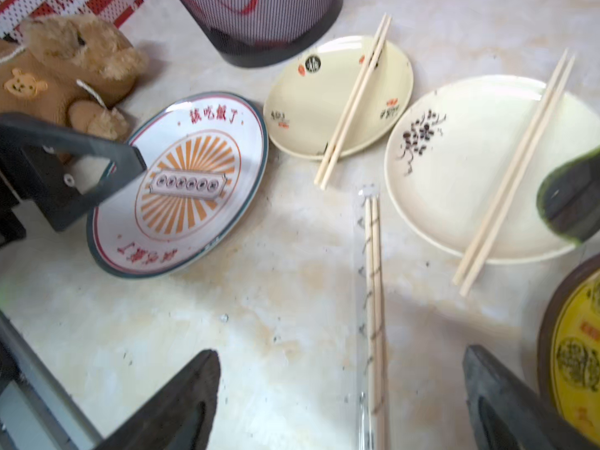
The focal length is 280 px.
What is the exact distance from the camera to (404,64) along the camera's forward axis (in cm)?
25.8

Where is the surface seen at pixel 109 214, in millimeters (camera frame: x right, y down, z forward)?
(-194, -11, 319)

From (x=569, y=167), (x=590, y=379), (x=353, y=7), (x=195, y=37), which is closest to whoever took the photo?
(x=590, y=379)

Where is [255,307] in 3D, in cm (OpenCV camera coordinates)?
(-3.3, 6.0, 23.0)

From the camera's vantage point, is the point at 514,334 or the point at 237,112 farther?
the point at 237,112

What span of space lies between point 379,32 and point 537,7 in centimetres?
16.2

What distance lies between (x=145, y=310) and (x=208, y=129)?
0.614ft

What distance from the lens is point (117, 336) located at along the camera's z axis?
0.27 meters

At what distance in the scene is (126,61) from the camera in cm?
40.5

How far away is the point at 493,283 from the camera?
0.17 m

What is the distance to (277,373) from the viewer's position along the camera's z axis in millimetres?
203

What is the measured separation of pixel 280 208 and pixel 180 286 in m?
0.11

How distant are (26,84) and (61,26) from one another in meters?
0.08

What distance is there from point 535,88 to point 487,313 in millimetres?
168

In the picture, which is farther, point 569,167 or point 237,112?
point 237,112

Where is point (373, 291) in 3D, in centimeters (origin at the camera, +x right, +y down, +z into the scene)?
(5.5, 4.5, 20.0)

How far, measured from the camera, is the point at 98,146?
183 millimetres

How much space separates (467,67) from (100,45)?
17.84 inches

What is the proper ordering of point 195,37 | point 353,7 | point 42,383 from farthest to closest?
1. point 195,37
2. point 353,7
3. point 42,383

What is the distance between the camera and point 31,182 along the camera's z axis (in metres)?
0.20

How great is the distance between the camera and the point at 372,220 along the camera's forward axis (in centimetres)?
22.2

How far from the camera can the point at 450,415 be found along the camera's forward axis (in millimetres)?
157

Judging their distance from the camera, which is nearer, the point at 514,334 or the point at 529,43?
the point at 514,334
